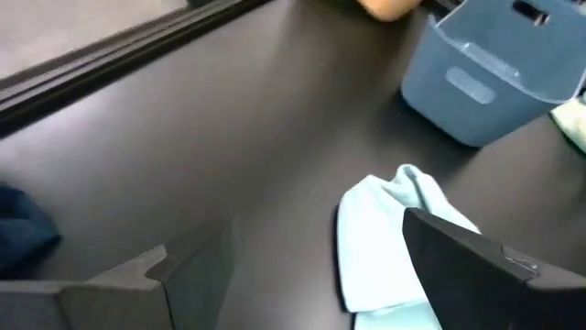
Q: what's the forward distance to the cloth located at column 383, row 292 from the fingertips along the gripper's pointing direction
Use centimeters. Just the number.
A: 12.3
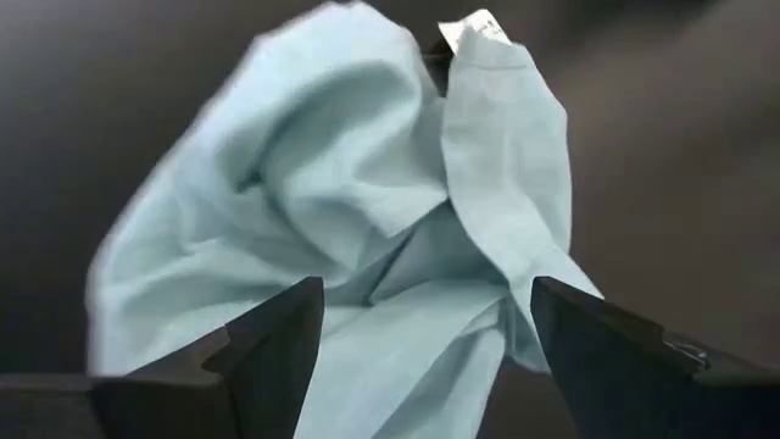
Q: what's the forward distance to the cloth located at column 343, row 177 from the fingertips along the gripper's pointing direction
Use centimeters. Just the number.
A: 6.2
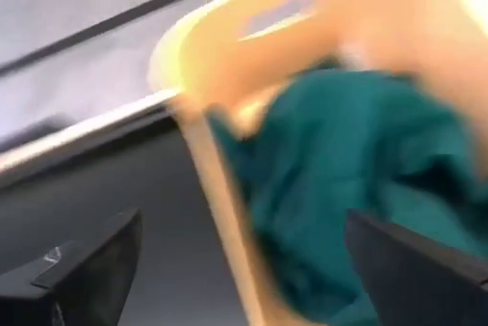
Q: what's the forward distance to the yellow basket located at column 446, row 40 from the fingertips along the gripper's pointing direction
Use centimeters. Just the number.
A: 14.1
